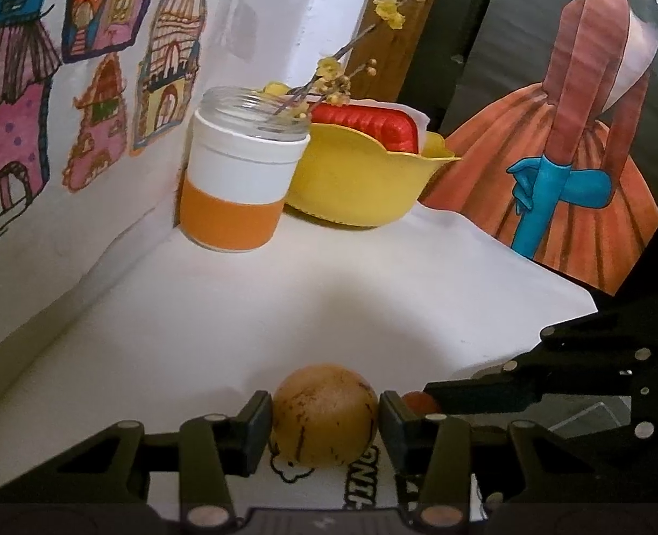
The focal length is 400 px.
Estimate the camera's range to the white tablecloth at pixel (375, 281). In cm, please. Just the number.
32.2

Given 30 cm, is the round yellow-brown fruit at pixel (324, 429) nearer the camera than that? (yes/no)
Yes

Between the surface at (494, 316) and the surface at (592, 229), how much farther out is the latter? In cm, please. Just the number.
40.6

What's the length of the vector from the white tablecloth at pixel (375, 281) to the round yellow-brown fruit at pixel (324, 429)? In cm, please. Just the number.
19.2

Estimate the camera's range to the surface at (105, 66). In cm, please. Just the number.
13.0

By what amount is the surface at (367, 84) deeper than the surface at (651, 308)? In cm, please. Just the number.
34.1

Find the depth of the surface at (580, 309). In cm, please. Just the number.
42.8

